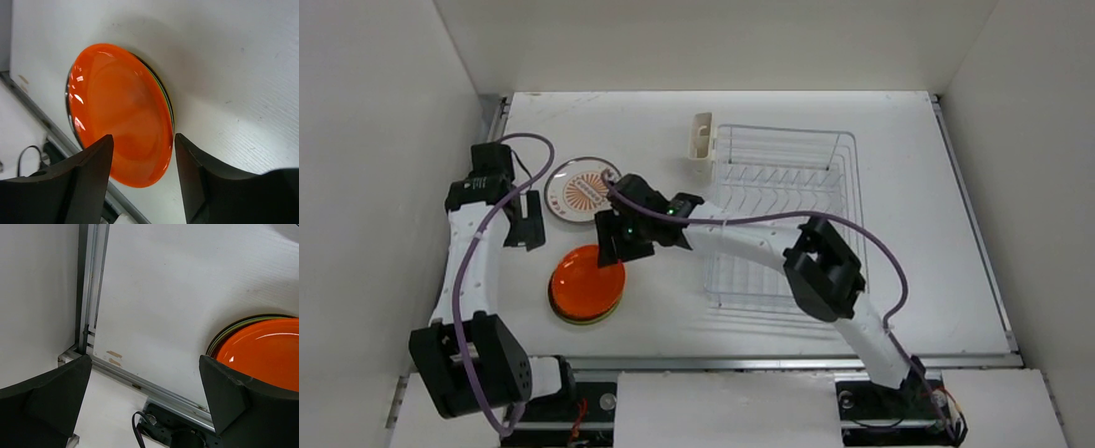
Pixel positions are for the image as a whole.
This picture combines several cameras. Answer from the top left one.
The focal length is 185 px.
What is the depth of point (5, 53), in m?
0.407
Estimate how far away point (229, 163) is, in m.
0.181
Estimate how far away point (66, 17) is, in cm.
23.7
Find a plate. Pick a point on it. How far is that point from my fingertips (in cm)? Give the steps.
Where the fingertips would meet: pixel (143, 137), depth ≈ 14.9 cm
Plate: pixel (118, 114), depth ≈ 21.2 cm
Ahead = object depth - fingertip depth = 21.2 - 14.9 = 6.3 cm
Right of the fingertips ≈ -3.1 cm
Down from the fingertips ≈ -1.8 cm
Total distance = √(ahead² + right² + down²) = √(6.3² + (-3.1)² + (-1.8)²) = 7.2 cm
